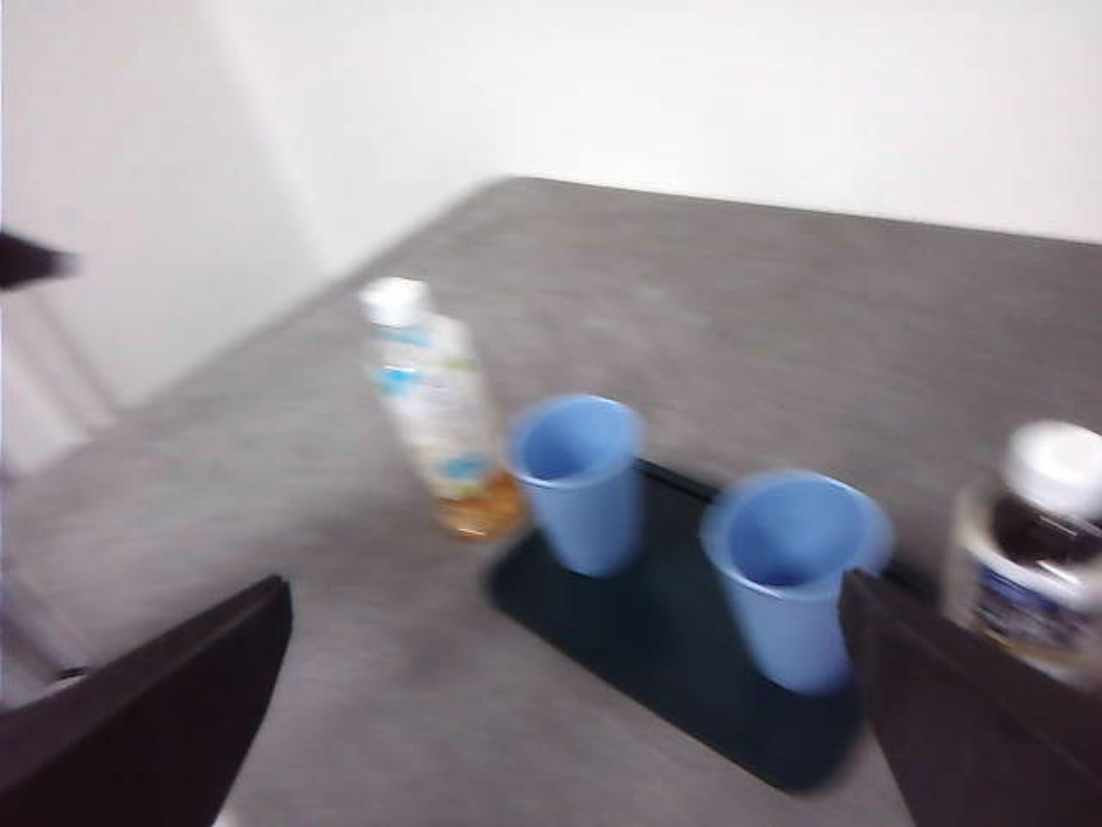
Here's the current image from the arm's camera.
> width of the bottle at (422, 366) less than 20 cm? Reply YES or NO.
YES
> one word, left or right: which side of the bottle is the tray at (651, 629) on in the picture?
Right
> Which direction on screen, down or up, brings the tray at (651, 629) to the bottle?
Up
